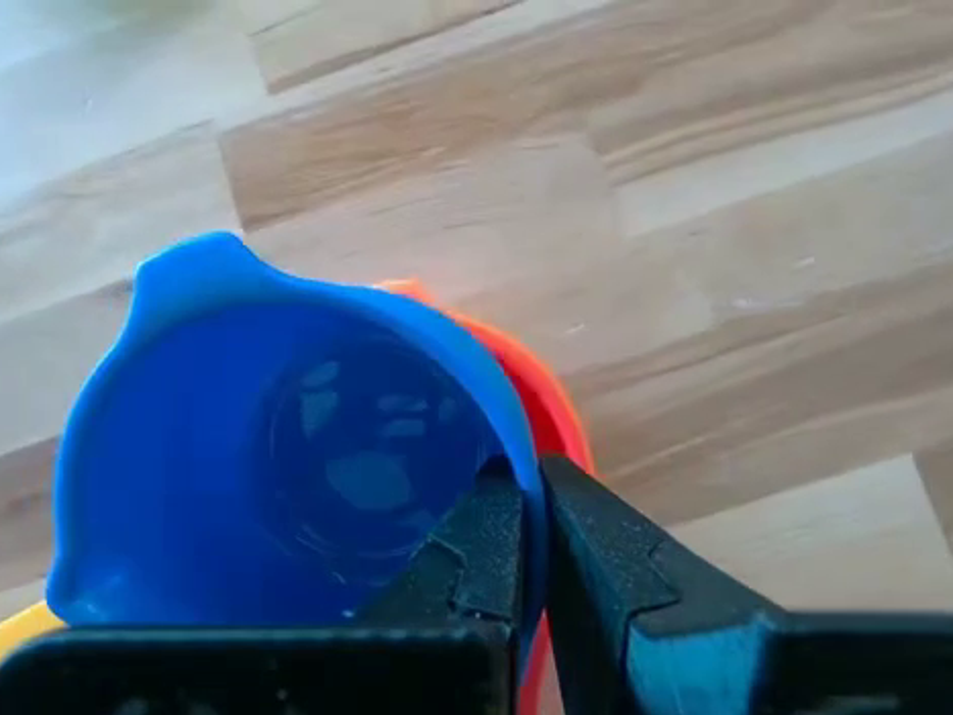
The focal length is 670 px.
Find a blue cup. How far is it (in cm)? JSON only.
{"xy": [294, 415], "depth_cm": 13.2}
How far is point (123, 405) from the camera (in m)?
0.105
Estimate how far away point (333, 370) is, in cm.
13.1
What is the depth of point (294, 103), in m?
0.225
